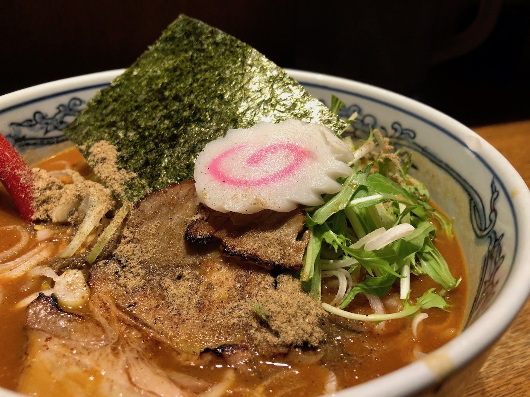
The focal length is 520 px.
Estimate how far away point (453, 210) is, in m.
0.18
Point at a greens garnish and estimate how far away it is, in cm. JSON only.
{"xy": [378, 233], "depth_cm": 15.9}
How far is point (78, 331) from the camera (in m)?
0.14
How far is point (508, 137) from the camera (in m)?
0.26
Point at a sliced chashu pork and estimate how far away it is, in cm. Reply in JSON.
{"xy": [198, 285], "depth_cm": 15.3}
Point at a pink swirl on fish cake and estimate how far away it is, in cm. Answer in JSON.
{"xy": [259, 161], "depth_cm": 15.8}
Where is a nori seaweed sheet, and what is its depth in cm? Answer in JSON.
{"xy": [187, 104], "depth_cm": 19.5}
